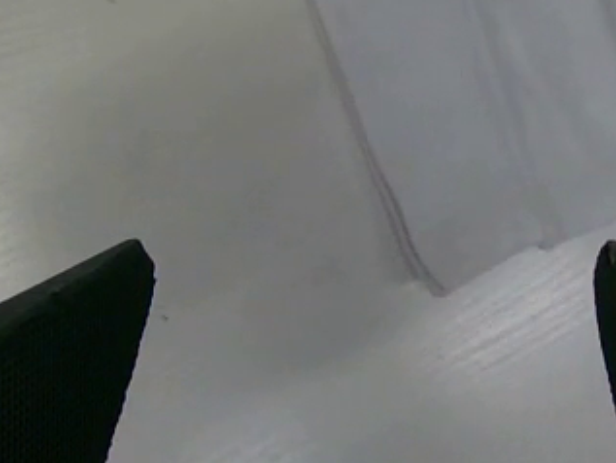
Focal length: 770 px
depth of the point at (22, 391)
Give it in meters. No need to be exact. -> 0.11 meters.
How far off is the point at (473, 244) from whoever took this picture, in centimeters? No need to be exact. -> 35 centimeters.
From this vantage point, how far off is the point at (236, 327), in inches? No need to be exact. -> 13 inches.
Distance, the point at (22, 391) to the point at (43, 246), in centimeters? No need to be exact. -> 20 centimeters.
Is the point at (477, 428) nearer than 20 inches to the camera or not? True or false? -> True.
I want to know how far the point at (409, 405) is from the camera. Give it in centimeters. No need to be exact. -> 34 centimeters.
